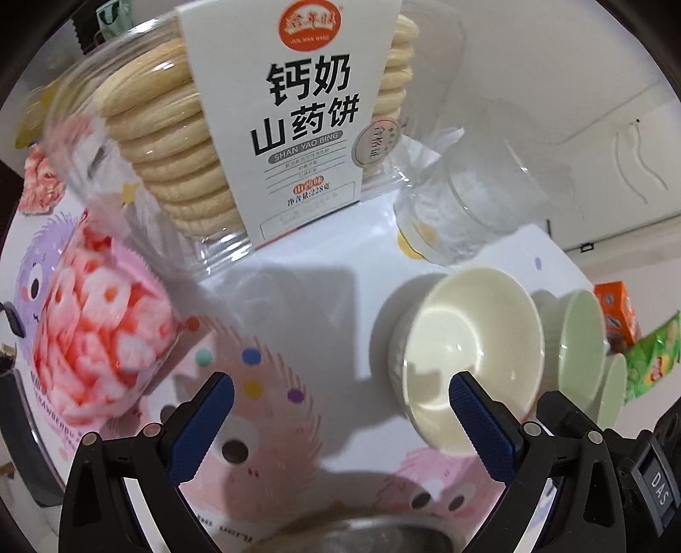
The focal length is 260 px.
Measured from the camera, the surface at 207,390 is 8.6 cm away.
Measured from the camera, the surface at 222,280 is 16.0 cm away.
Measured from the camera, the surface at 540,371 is 13.8 cm away.
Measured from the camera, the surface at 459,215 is 13.8 cm away.
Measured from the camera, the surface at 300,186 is 13.3 cm away.
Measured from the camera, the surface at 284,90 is 7.4 cm away.
